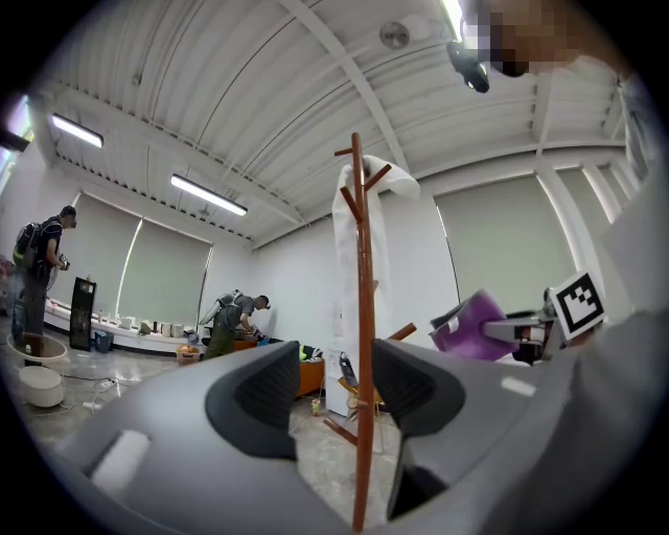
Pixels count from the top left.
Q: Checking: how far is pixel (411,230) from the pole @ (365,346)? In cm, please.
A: I get 179.8 cm.
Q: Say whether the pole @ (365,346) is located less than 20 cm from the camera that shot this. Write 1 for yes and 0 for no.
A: 0
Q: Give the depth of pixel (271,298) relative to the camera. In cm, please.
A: Roughly 289.0 cm from the viewpoint.
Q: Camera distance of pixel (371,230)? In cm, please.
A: Roughly 41.9 cm from the viewpoint.
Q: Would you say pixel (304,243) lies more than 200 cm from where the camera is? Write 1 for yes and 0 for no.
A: 1
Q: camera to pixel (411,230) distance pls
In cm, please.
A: Depth: 176.1 cm.
